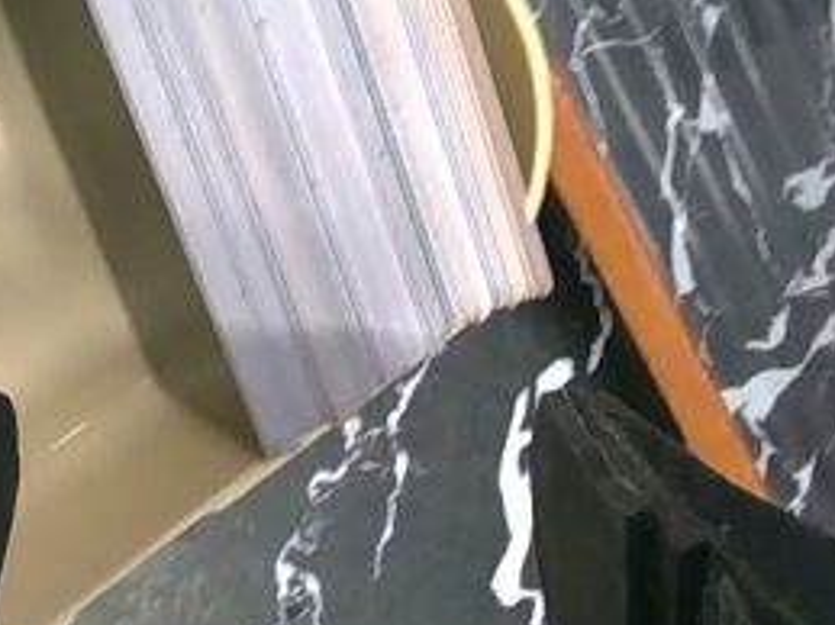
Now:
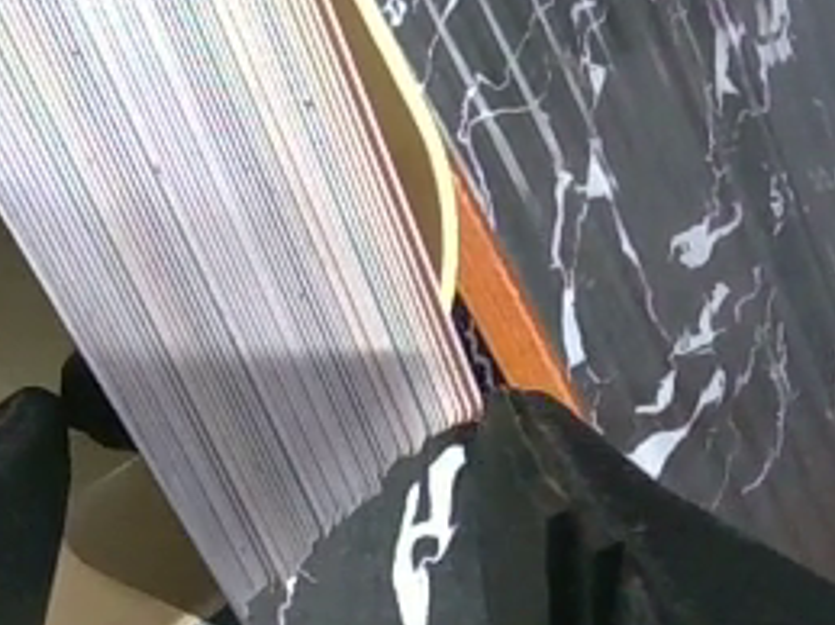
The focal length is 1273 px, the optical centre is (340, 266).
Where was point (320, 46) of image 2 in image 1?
out of view
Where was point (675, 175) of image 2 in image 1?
[789, 118]
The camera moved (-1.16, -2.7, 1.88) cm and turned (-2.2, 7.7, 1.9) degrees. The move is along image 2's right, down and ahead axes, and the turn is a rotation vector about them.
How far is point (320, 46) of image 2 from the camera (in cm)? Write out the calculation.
In image 1: out of view, so can't triangulate
Estimated depth ≈ 14.9 cm
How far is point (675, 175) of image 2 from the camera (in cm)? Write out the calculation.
In image 1: (789, 118)
Lens distortion: small
With the camera's turn undone = (789, 118) rotated by (2.2, -7.7, -1.9) degrees = (600, 63)
Parallax in y = 63 − 175 = -112 px
Pixels from centre = 63 − 266 = -203 px
Depth = (focal length × move down − pixels from centre × move ahead) ÷ parallax = (1273 × (-2.7) − (-203) × 1.88) ÷ (-112) = (-3437.1 − (-381.64)) ÷ (-112) = -3055.46 ÷ (-112) = 27.3 cm
